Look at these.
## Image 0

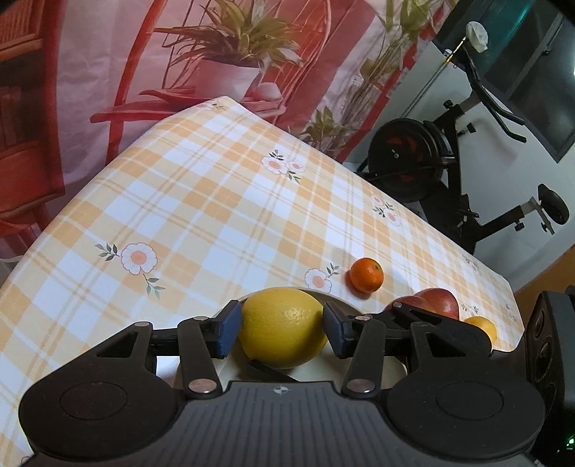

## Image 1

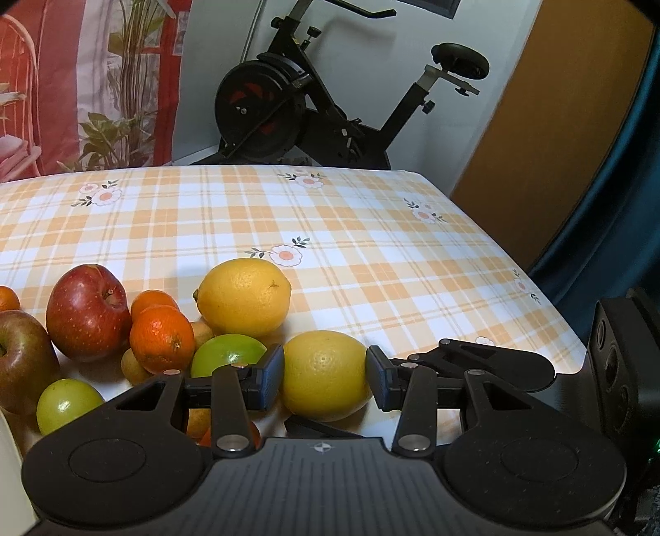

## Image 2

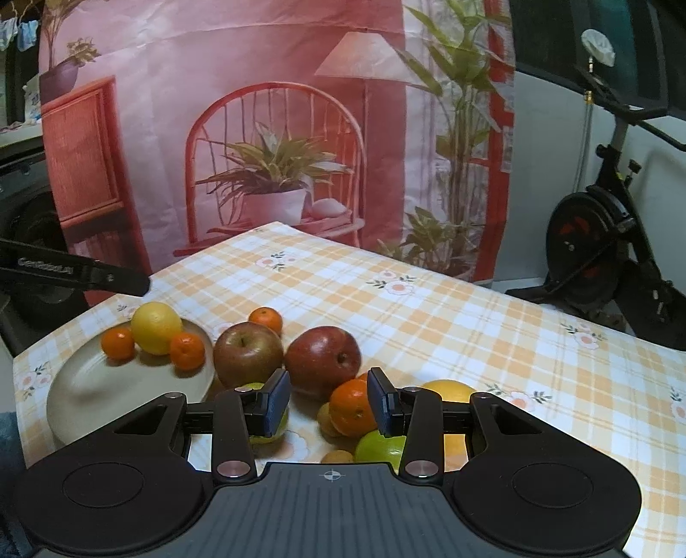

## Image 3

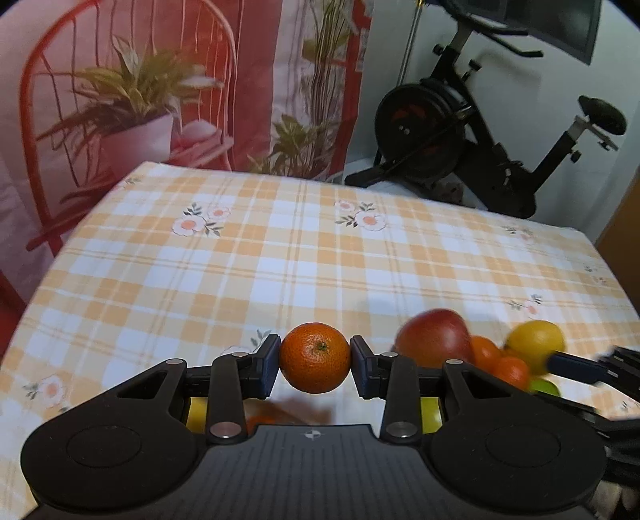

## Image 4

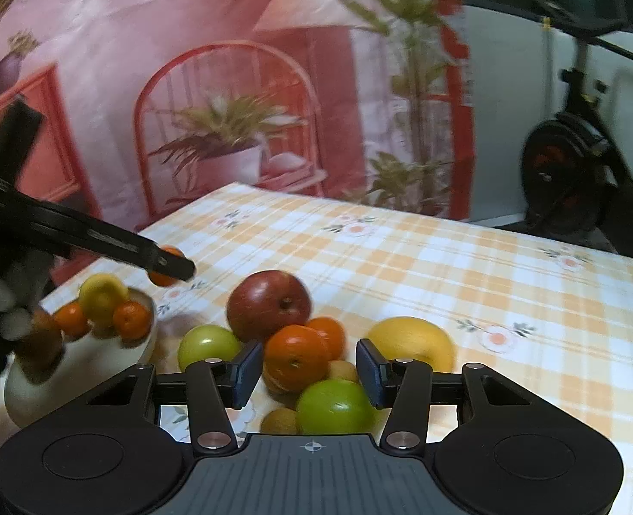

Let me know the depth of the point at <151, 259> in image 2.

65.5 centimeters

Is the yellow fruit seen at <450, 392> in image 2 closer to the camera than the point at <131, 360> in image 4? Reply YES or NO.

YES

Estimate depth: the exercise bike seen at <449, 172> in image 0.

112.2 centimeters

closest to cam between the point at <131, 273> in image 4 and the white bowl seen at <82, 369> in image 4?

the white bowl seen at <82, 369> in image 4

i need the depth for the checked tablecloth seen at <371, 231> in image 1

35.9 centimeters

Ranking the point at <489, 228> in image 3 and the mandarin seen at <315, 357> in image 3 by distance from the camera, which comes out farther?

the point at <489, 228> in image 3

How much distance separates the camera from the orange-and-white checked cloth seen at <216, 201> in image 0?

26.7 centimeters

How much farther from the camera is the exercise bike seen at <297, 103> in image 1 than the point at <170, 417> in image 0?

102.8 centimeters

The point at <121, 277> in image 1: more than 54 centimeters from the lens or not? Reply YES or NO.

NO

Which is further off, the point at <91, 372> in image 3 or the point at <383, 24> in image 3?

the point at <383, 24> in image 3

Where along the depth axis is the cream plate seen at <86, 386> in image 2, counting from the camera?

26.2 centimeters

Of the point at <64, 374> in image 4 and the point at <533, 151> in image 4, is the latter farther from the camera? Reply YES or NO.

YES

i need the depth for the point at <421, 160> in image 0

119.9 centimeters

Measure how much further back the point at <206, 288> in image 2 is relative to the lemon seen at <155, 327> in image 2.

15.2 centimeters

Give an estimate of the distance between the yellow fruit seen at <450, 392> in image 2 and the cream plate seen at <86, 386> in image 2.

35.1 centimeters

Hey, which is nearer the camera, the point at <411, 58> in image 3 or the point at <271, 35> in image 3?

the point at <271, 35> in image 3

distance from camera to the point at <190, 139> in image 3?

49.2 centimeters

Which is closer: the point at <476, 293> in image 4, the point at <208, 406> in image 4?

the point at <208, 406> in image 4

